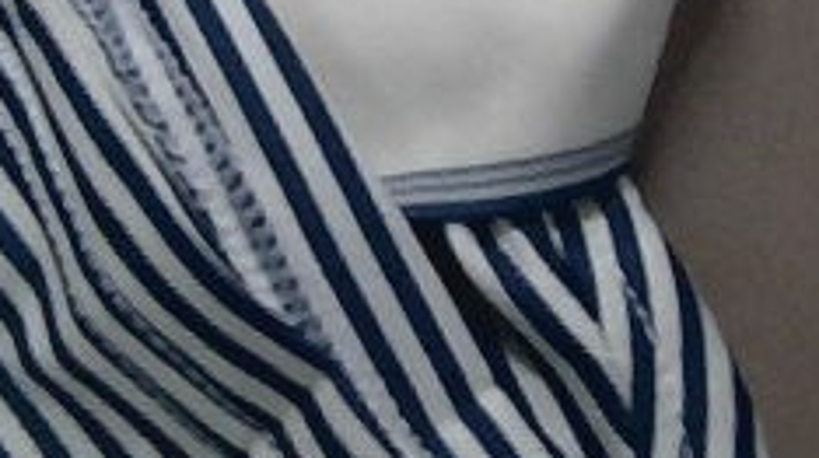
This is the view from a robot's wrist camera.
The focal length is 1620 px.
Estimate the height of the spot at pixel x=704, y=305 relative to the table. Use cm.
Roughly 0.0 cm
